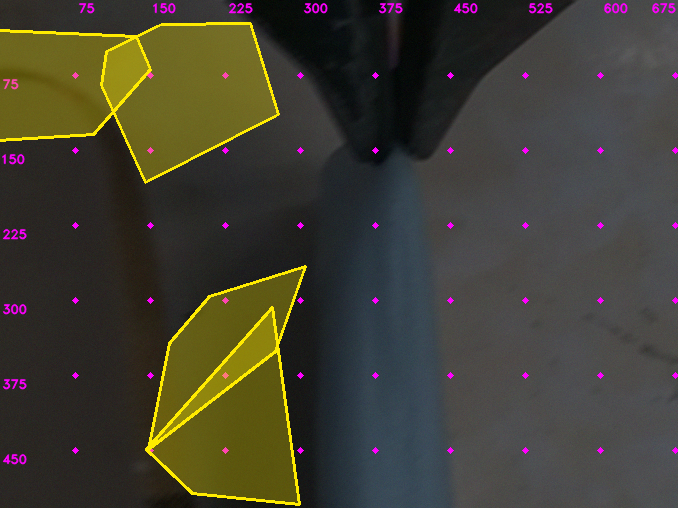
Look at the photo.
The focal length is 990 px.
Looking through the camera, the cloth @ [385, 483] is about 5.3 inches away.
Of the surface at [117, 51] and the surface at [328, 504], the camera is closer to the surface at [328, 504].
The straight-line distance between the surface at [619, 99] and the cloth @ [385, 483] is 5.2 inches.
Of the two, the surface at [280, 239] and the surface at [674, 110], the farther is the surface at [674, 110].
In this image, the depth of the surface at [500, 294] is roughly 8.2 inches.
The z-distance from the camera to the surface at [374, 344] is 5.4 inches.
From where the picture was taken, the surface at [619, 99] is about 9.1 inches away.
